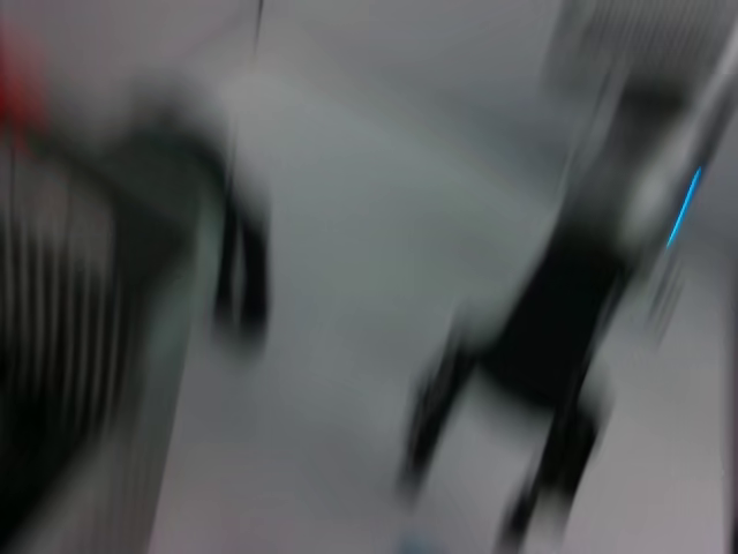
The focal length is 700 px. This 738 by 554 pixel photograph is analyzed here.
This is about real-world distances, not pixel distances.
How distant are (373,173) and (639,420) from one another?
1.202 feet

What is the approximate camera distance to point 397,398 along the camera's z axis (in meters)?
0.549

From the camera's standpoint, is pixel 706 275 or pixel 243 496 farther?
pixel 706 275

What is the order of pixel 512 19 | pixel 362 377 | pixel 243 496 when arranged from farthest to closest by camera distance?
pixel 512 19 > pixel 362 377 > pixel 243 496

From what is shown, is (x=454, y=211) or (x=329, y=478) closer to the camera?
(x=329, y=478)

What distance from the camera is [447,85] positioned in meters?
0.768

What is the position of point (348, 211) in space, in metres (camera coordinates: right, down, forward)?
(-0.013, -0.070, 0.710)

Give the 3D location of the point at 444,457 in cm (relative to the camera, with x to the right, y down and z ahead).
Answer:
(6.1, 13.1, 52.1)

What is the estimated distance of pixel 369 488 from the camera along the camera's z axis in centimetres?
48.6

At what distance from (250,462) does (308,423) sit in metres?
0.054

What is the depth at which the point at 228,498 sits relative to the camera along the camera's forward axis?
45.4cm

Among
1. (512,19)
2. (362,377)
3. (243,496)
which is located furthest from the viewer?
(512,19)

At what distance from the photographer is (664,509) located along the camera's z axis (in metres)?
0.539

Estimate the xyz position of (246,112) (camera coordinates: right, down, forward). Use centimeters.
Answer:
(-12.9, -18.9, 79.1)

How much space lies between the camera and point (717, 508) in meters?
0.554

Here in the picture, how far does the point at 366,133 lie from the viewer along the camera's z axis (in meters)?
0.825

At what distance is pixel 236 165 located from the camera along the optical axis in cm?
71.6

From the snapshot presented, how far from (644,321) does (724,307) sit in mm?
129

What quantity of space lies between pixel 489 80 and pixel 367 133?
0.154m

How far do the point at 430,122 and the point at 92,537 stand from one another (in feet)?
2.024

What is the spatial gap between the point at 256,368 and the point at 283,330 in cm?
4.7

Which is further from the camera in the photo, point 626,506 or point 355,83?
point 355,83

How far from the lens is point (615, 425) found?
1.937 ft
